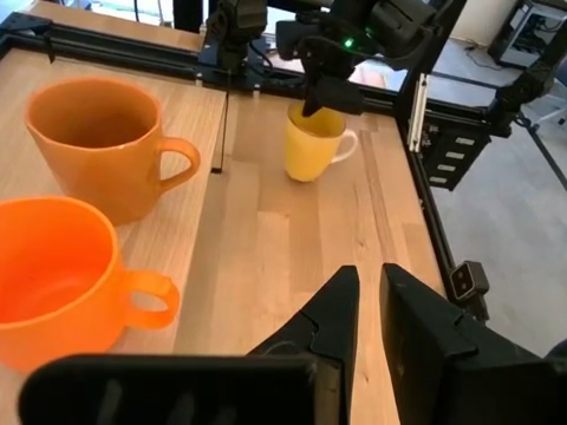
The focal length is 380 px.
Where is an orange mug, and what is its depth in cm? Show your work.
Pixel: (92, 116)
Edges: (58, 180), (155, 100)
Apparent span = sqrt((155 - 58)^2 + (180 - 100)^2) = 126 px
True span ≈ 9.7 cm
Distance from the camera = focal length * true span / apparent span = 380 * 9.7 / 126 = 29.3 cm
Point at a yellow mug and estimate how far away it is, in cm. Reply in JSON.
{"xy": [315, 133], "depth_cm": 63.1}
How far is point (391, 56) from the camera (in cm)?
47.6
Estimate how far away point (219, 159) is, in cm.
63.2
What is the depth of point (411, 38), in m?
0.458
